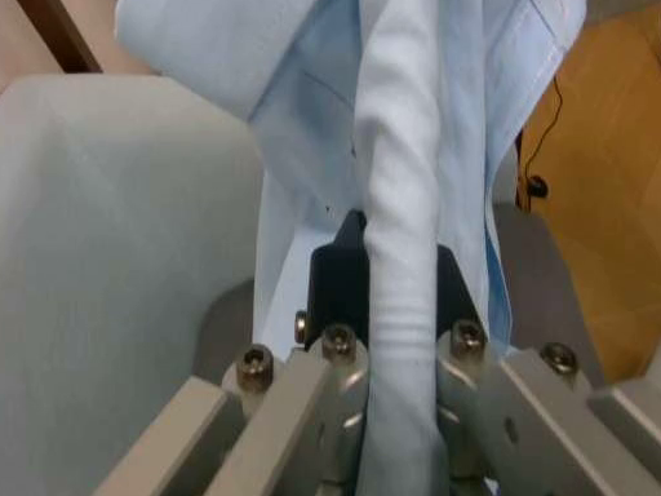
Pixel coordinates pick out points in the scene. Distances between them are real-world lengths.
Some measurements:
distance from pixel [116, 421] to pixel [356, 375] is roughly 57 cm
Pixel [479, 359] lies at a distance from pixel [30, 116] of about 62 cm.
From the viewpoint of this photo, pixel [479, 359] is 10 cm away.
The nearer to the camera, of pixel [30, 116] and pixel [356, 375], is pixel [356, 375].
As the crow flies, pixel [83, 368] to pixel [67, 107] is 26 cm.
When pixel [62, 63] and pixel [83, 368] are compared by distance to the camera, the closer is pixel [83, 368].
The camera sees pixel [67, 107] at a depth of 55 cm.
